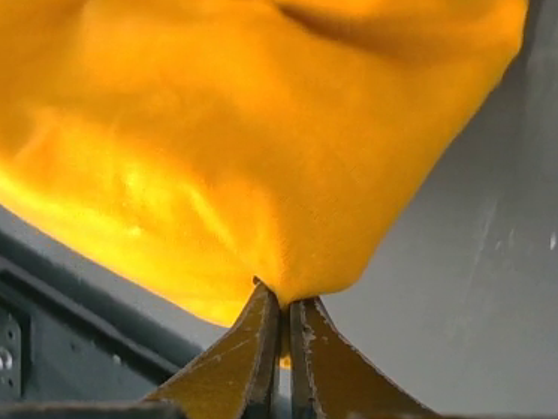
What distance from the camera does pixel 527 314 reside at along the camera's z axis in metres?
0.212

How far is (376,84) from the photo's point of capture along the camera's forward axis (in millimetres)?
170

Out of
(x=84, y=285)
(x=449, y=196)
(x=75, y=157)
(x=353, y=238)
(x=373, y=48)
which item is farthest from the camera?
(x=84, y=285)

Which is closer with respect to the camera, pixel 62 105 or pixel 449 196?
pixel 62 105

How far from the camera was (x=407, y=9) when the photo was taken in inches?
7.26

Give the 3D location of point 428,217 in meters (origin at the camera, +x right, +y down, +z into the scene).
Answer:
(0.058, 0.003, 0.225)

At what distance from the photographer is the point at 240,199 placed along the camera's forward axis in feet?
0.462

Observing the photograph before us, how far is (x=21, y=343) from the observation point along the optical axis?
0.390 m

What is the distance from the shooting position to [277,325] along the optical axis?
0.114 m

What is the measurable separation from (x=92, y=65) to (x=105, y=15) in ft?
0.095

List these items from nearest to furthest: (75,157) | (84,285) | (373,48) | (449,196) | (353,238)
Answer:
(353,238) → (75,157) → (373,48) → (449,196) → (84,285)

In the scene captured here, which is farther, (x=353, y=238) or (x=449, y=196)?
(x=449, y=196)

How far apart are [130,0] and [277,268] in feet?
0.422

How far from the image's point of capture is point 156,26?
0.636ft

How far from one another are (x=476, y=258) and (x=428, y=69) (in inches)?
3.09

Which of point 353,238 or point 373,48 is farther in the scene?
point 373,48

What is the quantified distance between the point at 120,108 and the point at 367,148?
0.070 m

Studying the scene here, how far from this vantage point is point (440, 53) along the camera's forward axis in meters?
0.182

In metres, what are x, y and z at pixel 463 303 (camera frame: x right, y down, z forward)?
(0.072, 0.036, 0.225)

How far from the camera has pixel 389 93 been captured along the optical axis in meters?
0.169

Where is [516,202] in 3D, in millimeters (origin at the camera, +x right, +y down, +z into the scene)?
(85, -2, 205)

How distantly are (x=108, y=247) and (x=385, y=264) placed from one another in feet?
0.402

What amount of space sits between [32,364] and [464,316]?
0.306 meters
